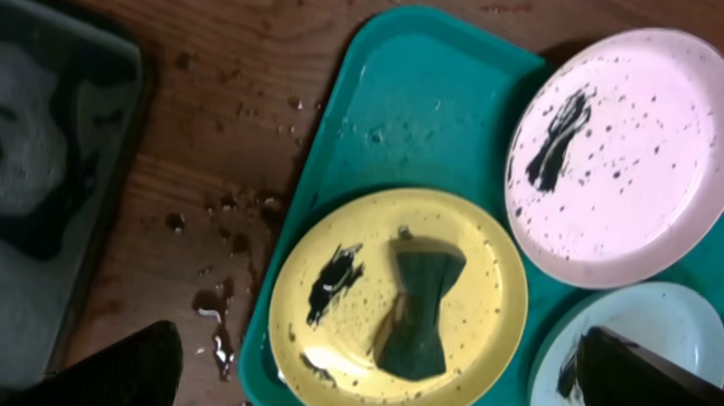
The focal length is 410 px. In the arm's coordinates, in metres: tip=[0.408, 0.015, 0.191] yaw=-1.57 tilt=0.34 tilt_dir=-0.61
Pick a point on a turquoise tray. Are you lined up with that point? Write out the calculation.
Turquoise tray: at (437, 84)
Where the gripper would land: (323, 197)
Offset right in the image ~ 0.078 m
Offset up in the image ~ 0.077 m
Image right, in the arm's axes = (cos(yaw), sin(yaw)) = (cos(-1.57), sin(-1.57)) = (0.001, -1.000)
Image up, in the arm's axes = (-sin(yaw), cos(yaw)) = (1.000, 0.001)
Move = offset right * image right + offset up * image up = 0.078 * (0.001, -1.000) + 0.077 * (1.000, 0.001) = (0.077, -0.078) m
New position = tip + move = (0.408, 0.015) + (0.077, -0.078) = (0.485, -0.063) m
Distance to move = sqrt(0.077**2 + (-0.078)**2) = 0.110 m
Lined up (within 0.02 m)? 0.110 >= 0.02, so no
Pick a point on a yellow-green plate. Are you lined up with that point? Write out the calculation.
Yellow-green plate: at (352, 393)
Where the gripper would land: (323, 197)
Offset right in the image ~ 0.020 m
Offset up in the image ~ -0.155 m
Image right, in the arm's axes = (cos(yaw), sin(yaw)) = (cos(-1.57), sin(-1.57)) = (0.001, -1.000)
Image up, in the arm's axes = (-sin(yaw), cos(yaw)) = (1.000, 0.001)
Move = offset right * image right + offset up * image up = 0.020 * (0.001, -1.000) + (-0.155) * (1.000, 0.001) = (-0.155, -0.020) m
New position = tip + move = (0.408, 0.015) + (-0.155, -0.020) = (0.253, -0.005) m
Distance to move = sqrt((-0.155)**2 + (-0.020)**2) = 0.156 m
Lined up (within 0.02 m)? 0.156 >= 0.02, so no
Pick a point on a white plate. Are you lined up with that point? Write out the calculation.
White plate: at (605, 224)
Where the gripper would land: (323, 197)
Offset right in the image ~ 0.216 m
Offset up in the image ~ -0.024 m
Image right, in the arm's axes = (cos(yaw), sin(yaw)) = (cos(-1.57), sin(-1.57)) = (0.001, -1.000)
Image up, in the arm's axes = (-sin(yaw), cos(yaw)) = (1.000, 0.001)
Move = offset right * image right + offset up * image up = 0.216 * (0.001, -1.000) + (-0.024) * (1.000, 0.001) = (-0.024, -0.216) m
New position = tip + move = (0.408, 0.015) + (-0.024, -0.216) = (0.384, -0.201) m
Distance to move = sqrt((-0.024)**2 + (-0.216)**2) = 0.217 m
Lined up (within 0.02 m)? 0.217 >= 0.02, so no
